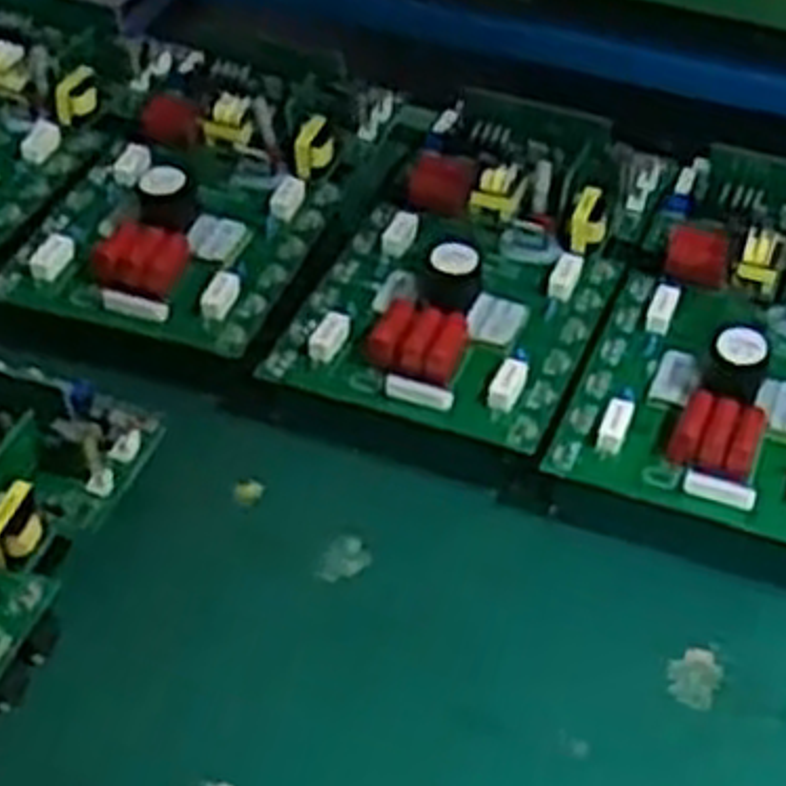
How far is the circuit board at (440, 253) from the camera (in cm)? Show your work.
Edges: (548, 104), (398, 419)
Physical size ≈ 16.1 cm
Apparent size = √((548 − 398)² + (419 − 104)²) = 349 px
Focal length ≈ 1500 px
Distance from the camera = focal length × physical size ÷ apparent size = 1500 × 16.1 ÷ 349 = 69.2 cm
